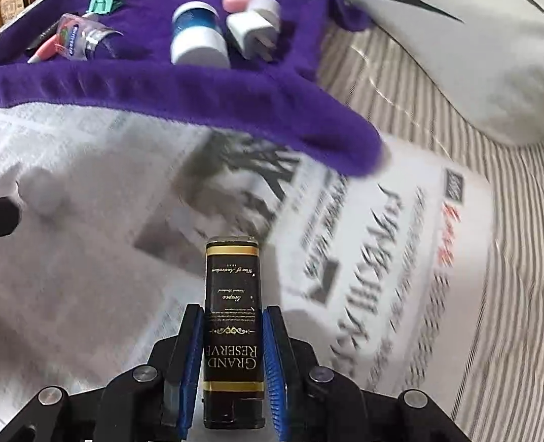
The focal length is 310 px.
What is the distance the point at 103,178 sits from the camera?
15.8 centimetres

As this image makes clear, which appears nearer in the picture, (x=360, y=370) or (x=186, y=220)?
(x=360, y=370)

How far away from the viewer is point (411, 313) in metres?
0.13

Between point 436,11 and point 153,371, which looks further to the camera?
point 436,11

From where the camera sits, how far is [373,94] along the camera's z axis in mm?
206

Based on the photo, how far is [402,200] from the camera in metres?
0.16

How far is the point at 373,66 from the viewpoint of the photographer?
22.3cm

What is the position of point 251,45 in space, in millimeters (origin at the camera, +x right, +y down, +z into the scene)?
(-11, -123, 193)

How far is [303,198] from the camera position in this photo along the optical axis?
0.16m

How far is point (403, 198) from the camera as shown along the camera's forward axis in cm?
15.7

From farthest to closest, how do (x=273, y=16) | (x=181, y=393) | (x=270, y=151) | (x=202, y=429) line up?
1. (x=273, y=16)
2. (x=270, y=151)
3. (x=202, y=429)
4. (x=181, y=393)

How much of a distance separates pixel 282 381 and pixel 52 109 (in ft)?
0.79

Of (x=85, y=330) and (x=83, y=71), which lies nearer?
(x=85, y=330)

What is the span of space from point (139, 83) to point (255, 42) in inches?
3.41

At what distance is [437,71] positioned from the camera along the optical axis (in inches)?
8.14

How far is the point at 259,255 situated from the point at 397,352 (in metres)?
0.08

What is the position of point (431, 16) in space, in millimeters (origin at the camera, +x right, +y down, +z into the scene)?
(128, -157, 179)

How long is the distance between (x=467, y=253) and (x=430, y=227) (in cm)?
2.6

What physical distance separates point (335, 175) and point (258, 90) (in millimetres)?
60

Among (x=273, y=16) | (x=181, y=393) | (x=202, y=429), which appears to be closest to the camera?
(x=181, y=393)

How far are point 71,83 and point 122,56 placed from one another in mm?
58

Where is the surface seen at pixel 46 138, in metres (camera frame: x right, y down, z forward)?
(-0.156, -0.061, 0.171)

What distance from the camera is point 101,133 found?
0.17m
